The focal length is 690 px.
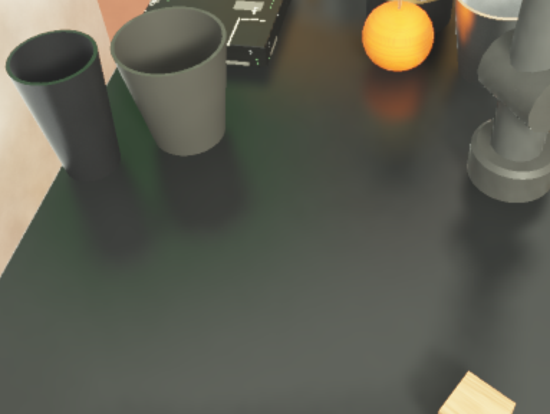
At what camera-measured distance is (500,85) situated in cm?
46.9

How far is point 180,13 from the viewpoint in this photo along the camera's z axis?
568 millimetres

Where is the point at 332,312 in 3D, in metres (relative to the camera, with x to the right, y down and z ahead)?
(0.040, 0.073, 0.483)

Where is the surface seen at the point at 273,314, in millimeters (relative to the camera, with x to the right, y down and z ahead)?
(-1, 74, 487)

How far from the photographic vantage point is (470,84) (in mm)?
623

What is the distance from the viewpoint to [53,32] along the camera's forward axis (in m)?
0.532

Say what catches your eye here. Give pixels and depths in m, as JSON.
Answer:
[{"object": "cup", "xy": [177, 97], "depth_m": 0.530}, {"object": "box", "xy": [234, 2], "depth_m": 0.694}]

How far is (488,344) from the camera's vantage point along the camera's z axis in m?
0.457

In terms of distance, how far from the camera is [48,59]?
0.545 metres

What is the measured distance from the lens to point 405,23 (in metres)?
0.597

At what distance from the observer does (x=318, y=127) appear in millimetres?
603
